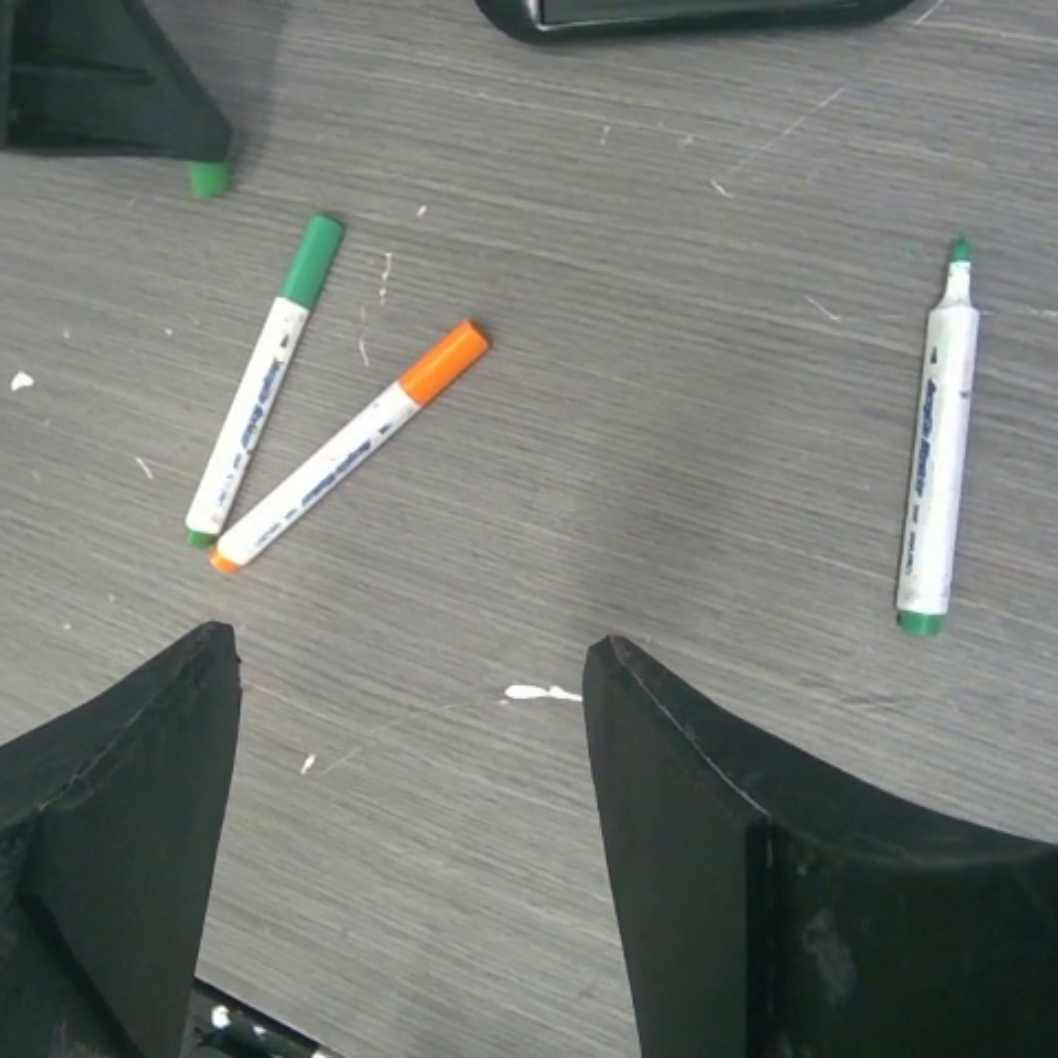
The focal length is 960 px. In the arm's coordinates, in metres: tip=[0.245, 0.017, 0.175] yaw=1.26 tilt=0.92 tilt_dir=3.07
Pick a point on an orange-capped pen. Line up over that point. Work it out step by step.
Orange-capped pen: at (461, 347)
Where the gripper would land: (565, 600)
Error right in the picture ≈ -0.031 m
Error up in the picture ≈ 0.081 m
Picture right, in the arm's axes = (cos(yaw), sin(yaw)) = (cos(1.26), sin(1.26)) = (0.306, 0.952)
Picture up, in the arm's axes = (-sin(yaw), cos(yaw)) = (-0.952, 0.306)
Move = error right · picture right + error up · picture up = -0.031 · (0.306, 0.952) + 0.081 · (-0.952, 0.306) = (-0.087, -0.005) m
New position = tip + move = (0.245, 0.017) + (-0.087, -0.005) = (0.158, 0.012) m
Length of the move = √((-0.087)² + (-0.005)²) = 0.087 m
Already lined up (within 0.02 m)? 0.087 ≥ 0.02, so no
